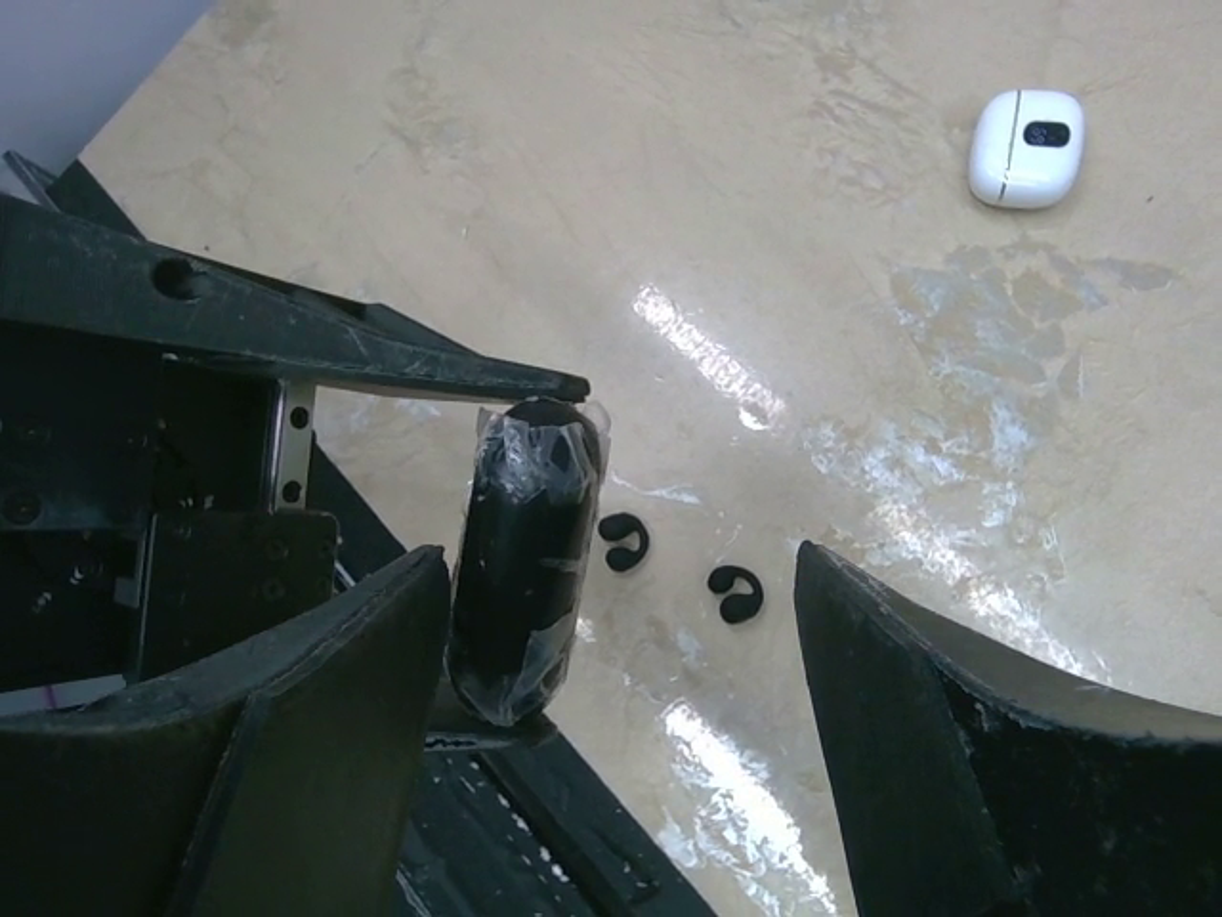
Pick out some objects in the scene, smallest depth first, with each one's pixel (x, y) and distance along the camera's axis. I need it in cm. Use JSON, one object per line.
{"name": "white earbud case", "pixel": [1028, 146], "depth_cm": 32.5}
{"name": "small black curved piece", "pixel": [741, 608], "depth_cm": 33.6}
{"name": "small black curved piece", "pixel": [621, 526], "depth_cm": 35.6}

